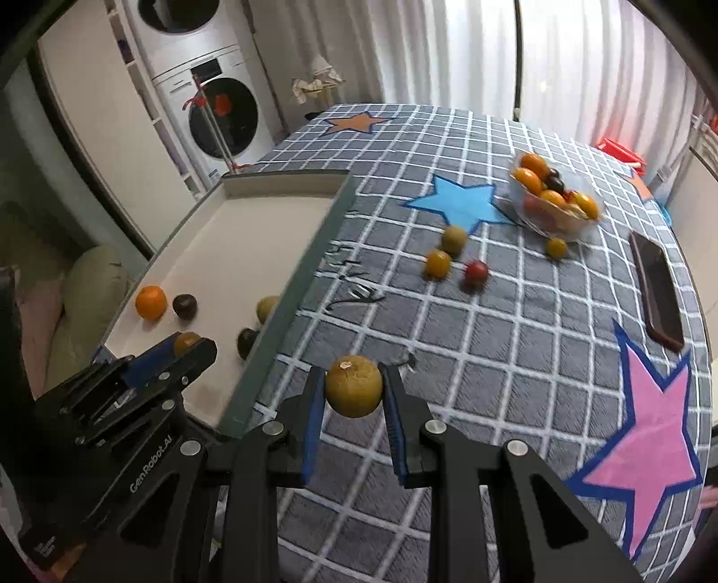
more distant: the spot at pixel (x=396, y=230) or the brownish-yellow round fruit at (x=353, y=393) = spot at pixel (x=396, y=230)
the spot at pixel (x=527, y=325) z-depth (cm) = 18.8
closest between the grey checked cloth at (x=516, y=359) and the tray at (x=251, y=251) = grey checked cloth
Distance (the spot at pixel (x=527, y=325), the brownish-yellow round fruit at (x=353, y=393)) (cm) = 16.3
